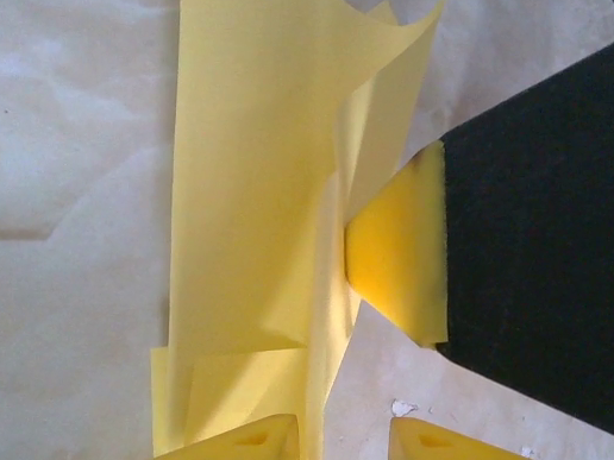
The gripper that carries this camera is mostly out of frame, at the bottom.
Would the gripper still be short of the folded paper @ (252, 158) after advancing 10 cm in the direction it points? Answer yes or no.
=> no
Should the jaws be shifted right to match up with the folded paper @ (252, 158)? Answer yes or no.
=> no
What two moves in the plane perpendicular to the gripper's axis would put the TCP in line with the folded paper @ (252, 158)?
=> 2.3 cm to the left / 4.6 cm up
